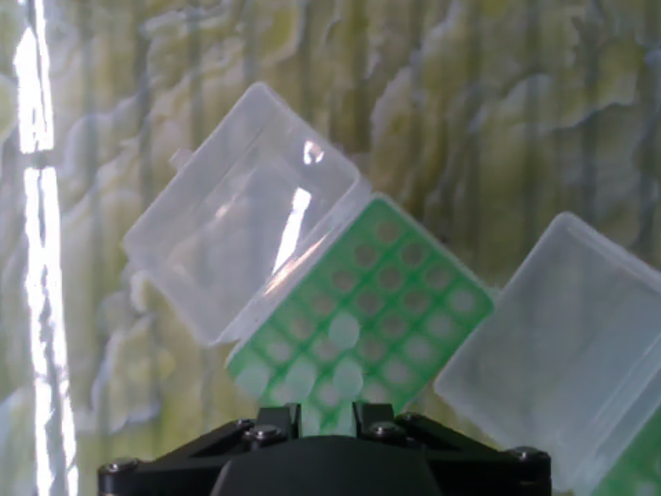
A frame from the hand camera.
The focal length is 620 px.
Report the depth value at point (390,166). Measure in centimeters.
44.7 centimeters
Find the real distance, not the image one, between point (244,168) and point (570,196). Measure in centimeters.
23.4 centimeters
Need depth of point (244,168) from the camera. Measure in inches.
17.8 inches
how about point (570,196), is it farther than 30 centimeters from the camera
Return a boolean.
true
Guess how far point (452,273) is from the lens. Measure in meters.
0.317 meters
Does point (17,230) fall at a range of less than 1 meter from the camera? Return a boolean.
true
